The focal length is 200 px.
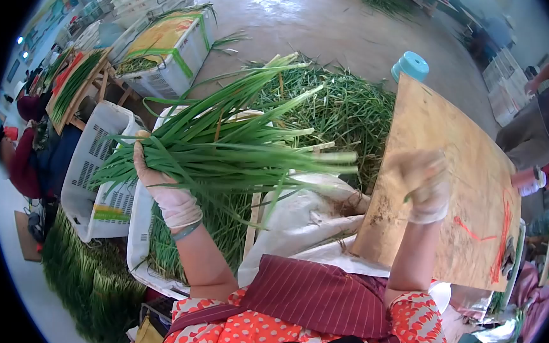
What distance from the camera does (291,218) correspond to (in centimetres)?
43.3

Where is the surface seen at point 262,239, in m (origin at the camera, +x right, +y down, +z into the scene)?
(-0.030, 0.163, 0.449)

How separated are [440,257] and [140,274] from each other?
3.089ft

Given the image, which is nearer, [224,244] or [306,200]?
[306,200]

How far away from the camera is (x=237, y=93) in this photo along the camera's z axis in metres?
0.257

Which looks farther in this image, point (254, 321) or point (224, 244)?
point (224, 244)

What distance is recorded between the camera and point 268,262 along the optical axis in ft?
0.955

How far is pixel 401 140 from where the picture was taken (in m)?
0.429

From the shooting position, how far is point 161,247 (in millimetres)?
599

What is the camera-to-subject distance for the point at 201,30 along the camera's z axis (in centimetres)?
93.5

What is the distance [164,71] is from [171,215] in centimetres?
87.9

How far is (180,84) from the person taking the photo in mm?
969

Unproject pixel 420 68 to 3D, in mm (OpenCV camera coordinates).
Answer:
(930, -668, 863)

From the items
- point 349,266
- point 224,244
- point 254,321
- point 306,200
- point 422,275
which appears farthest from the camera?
point 224,244

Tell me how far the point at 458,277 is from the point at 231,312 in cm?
59.2

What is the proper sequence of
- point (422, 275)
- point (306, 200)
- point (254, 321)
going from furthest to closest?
point (306, 200), point (422, 275), point (254, 321)

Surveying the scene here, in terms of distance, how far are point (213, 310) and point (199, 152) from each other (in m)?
0.213

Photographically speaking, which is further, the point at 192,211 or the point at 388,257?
the point at 388,257

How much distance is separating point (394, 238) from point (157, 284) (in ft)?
2.381

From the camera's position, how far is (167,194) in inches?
10.22

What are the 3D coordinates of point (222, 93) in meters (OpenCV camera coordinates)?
(-0.071, -0.104, 0.241)

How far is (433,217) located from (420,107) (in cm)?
43.0

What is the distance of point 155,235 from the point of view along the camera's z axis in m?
0.621
